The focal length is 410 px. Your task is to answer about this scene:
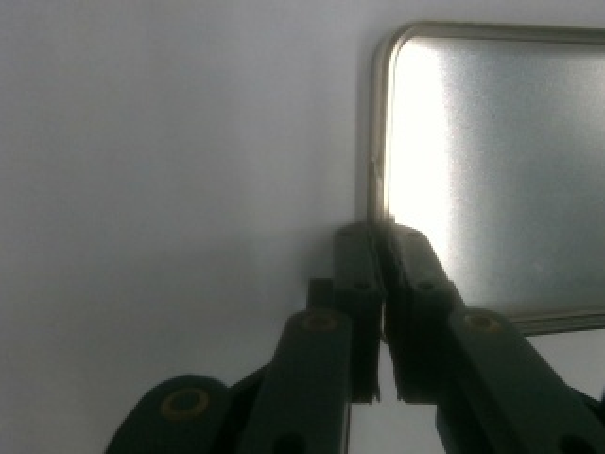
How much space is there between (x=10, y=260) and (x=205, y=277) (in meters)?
0.044

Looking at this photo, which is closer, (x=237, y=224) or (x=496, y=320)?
(x=496, y=320)

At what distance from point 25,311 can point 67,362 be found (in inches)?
0.65

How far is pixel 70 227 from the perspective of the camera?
10.1cm

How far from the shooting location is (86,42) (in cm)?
9.1

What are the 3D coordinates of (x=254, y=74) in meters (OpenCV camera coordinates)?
(-0.011, -0.035, 0.096)

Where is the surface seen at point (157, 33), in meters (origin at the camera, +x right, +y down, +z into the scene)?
(-0.031, -0.042, 0.091)

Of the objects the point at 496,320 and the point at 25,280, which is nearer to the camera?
the point at 496,320

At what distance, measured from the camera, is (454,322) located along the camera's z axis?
0.066 meters

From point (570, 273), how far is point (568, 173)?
0.026m

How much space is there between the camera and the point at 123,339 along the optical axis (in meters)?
0.111

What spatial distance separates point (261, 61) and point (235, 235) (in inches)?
1.67

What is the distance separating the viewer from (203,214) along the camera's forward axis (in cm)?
10.4

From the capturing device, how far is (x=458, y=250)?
94 mm

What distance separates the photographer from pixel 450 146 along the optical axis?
102 millimetres

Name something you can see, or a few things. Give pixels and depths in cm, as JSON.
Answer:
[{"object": "translucent grey phone case", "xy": [551, 161], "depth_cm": 9.8}]

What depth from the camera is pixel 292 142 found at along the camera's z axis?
101 millimetres
